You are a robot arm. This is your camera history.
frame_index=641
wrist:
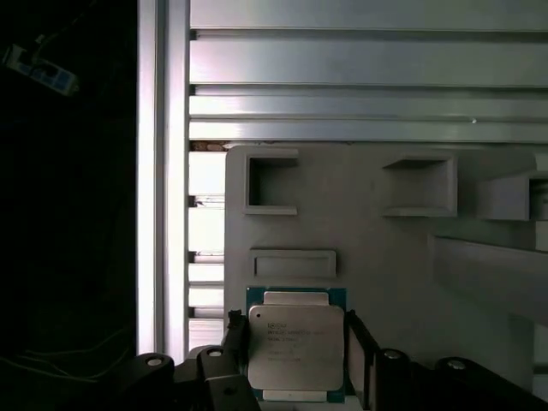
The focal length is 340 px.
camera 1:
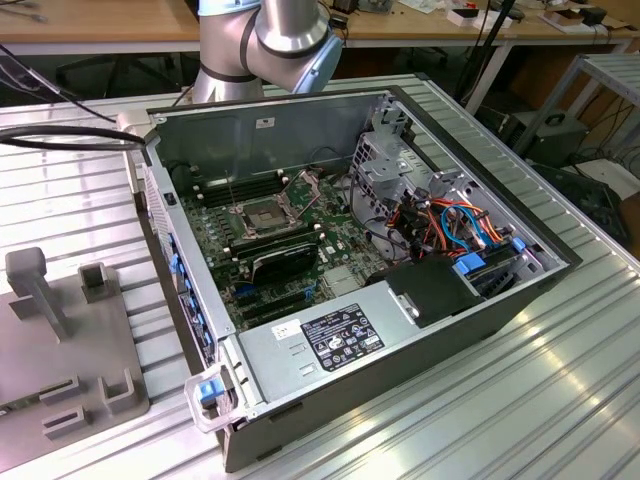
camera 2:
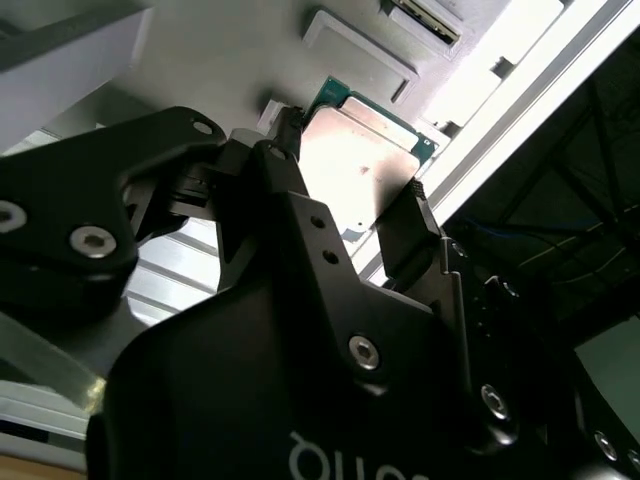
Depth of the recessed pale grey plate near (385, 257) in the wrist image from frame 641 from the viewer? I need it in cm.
Approximately 23.4 centimetres

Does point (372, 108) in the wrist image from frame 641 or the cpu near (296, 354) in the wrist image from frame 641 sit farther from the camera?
Point (372, 108) in the wrist image from frame 641

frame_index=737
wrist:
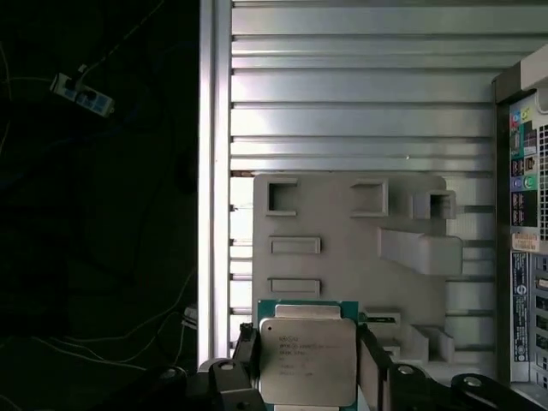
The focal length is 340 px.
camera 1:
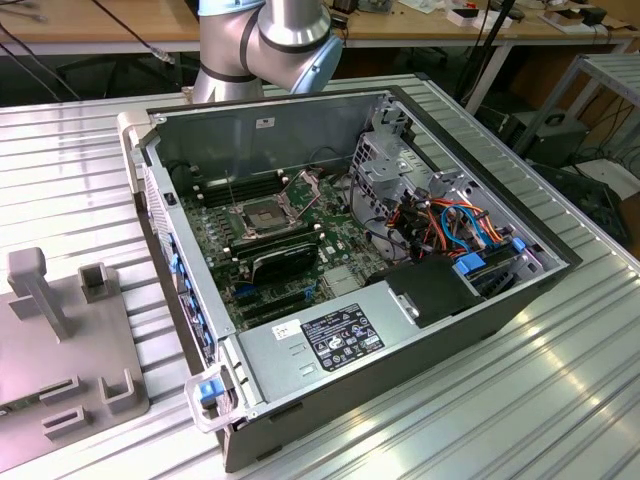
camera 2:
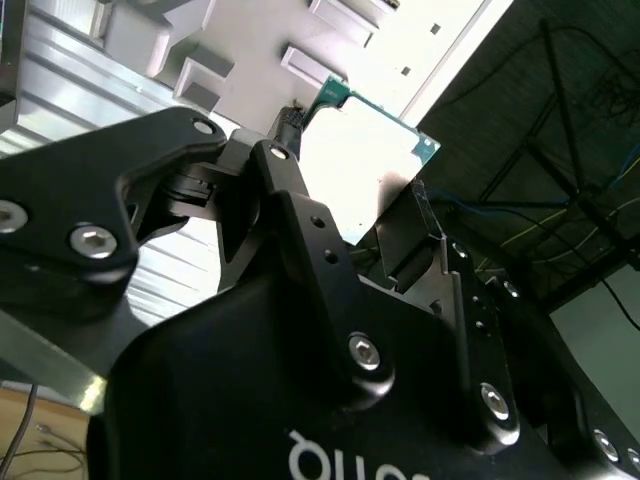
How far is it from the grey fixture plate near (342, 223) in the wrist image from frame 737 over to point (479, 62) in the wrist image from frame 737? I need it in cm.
Approximately 24.3 centimetres

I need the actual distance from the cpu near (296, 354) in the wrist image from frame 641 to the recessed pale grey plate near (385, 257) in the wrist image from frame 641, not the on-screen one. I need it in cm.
Approximately 11.3 centimetres

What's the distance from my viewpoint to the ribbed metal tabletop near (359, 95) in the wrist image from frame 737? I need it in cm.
Approximately 39.0 centimetres

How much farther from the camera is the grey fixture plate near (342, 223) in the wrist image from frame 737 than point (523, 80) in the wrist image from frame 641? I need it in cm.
14.3 centimetres

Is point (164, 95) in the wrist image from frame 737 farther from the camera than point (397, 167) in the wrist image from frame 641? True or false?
True

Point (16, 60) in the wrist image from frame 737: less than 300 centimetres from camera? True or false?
True

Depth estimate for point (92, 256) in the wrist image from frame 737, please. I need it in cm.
Approximately 123.3 centimetres

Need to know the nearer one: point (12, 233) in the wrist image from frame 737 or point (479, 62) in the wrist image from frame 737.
Point (479, 62) in the wrist image from frame 737

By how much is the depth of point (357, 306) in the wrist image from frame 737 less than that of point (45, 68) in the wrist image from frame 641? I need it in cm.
88.7 centimetres

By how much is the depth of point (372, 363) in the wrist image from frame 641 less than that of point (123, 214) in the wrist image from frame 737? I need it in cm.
110.9 centimetres

